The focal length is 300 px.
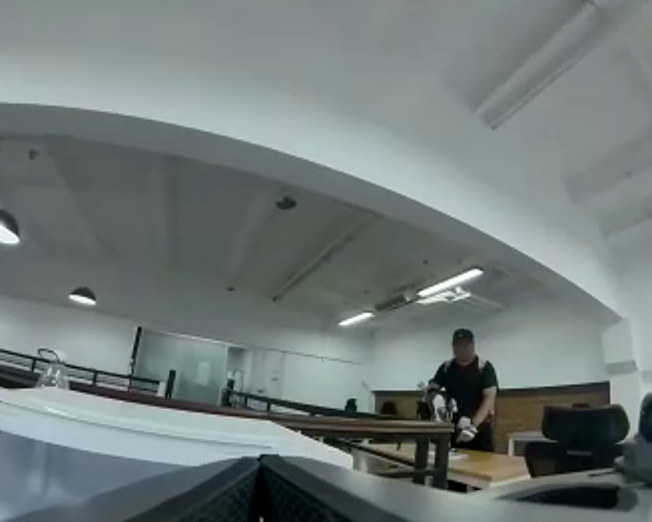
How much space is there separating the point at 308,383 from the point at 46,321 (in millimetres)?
5068

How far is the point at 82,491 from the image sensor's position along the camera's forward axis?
32.5cm

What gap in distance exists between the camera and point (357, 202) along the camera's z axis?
173.7 centimetres

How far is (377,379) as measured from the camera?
20.278 ft

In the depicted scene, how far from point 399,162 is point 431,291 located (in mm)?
3172

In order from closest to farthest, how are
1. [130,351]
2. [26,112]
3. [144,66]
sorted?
[26,112] → [144,66] → [130,351]

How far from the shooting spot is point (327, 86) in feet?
6.10

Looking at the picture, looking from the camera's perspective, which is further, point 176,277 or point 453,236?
point 176,277

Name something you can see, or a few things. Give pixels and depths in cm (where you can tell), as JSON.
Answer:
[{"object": "person", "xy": [467, 387]}, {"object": "microwave", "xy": [116, 423], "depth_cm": 23.4}]

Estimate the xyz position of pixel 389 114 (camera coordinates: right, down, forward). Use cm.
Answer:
(45.3, -98.7, 202.5)

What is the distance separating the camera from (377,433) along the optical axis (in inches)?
46.20

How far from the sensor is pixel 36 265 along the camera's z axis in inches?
155.51

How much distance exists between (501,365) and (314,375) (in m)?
3.30

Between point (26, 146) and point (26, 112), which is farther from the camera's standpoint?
point (26, 146)

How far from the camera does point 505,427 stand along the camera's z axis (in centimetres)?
421.4

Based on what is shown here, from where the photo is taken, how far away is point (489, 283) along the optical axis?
15.332 feet

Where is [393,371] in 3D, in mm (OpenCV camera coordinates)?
(1451, 2220, 6013)

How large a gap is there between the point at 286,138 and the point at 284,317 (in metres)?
4.63
